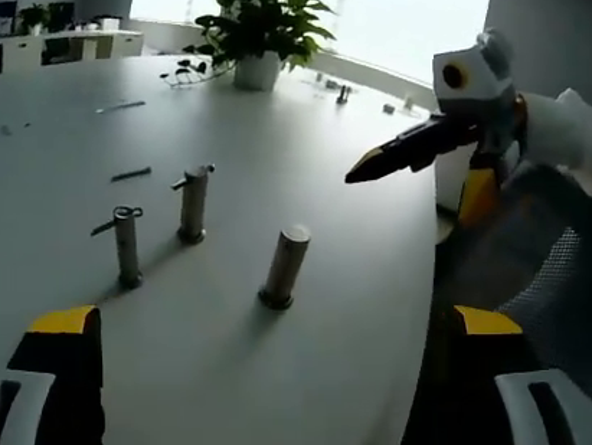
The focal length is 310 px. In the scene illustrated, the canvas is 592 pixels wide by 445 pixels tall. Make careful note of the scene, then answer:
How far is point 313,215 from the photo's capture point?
1.134 feet

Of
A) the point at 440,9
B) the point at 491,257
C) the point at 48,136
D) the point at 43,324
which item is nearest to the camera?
the point at 43,324

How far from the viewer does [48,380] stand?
0.115m

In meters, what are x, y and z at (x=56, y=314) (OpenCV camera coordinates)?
(-0.082, 0.036, 0.080)

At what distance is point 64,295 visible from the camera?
0.165 m

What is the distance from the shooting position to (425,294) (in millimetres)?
278

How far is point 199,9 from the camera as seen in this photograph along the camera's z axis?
2.593 metres

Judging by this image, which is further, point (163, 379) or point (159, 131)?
point (159, 131)

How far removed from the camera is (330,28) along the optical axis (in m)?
2.185

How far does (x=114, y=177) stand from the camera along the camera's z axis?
0.953ft

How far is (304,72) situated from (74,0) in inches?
185.97

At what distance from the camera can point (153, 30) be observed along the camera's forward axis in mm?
2875

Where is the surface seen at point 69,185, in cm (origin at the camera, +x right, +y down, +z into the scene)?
(-24.0, -3.2, 25.9)

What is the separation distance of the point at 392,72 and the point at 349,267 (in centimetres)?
230.8

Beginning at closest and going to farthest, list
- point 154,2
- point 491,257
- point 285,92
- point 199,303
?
point 199,303 → point 491,257 → point 285,92 → point 154,2

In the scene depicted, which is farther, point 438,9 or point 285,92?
point 438,9

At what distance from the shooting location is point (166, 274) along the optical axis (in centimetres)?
21.7

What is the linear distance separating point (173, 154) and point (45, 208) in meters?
0.192

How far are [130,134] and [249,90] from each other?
1.731ft

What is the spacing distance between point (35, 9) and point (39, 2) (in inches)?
82.44

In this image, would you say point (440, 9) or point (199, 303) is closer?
point (199, 303)

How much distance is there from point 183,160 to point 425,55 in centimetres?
233.4

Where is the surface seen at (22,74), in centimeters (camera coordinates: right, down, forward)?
(-79.8, -40.4, 54.0)
